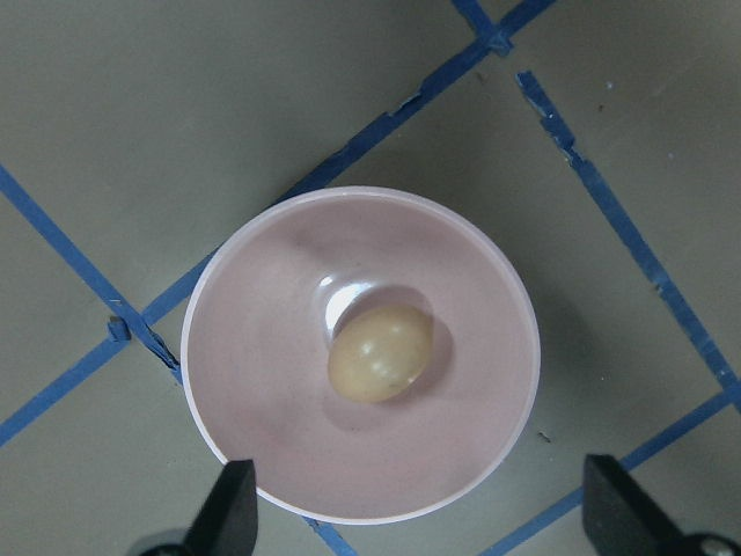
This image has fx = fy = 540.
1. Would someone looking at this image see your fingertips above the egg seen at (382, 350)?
No.
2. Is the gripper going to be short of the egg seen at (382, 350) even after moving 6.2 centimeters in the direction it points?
Yes.
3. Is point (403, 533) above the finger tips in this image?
No.
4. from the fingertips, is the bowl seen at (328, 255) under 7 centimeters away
No.
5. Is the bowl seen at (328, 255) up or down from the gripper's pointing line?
Up.
